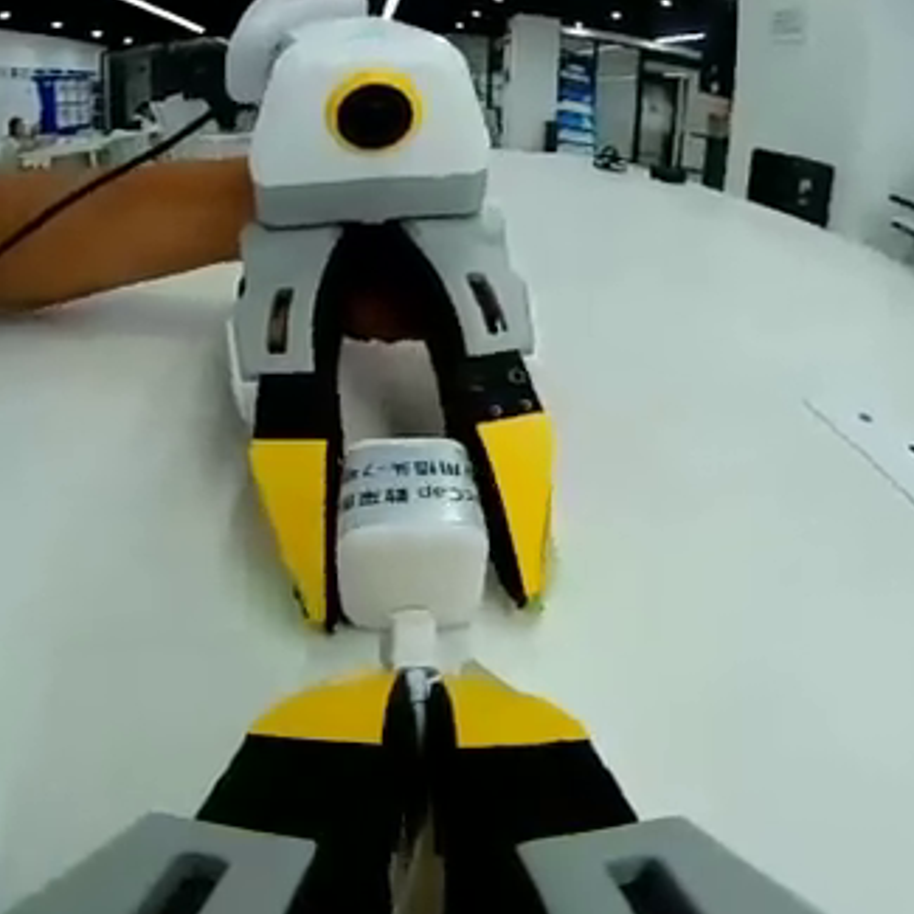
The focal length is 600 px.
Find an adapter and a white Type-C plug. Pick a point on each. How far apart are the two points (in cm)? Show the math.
Adapter: pixel (406, 527), depth ~ 13.2 cm
White Type-C plug: pixel (412, 648), depth ~ 12.9 cm
Difference across the image ~ 2.9 cm
Depth difference = 13.2 - 12.9 = 0.3 cm
Total distance = sqrt(difference across the image**2 + depth difference**2) = sqrt(2.9**2 + 0.3**2) = 2.9 cm
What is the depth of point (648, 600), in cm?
15.5
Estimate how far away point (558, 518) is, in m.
0.189
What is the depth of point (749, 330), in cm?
36.4
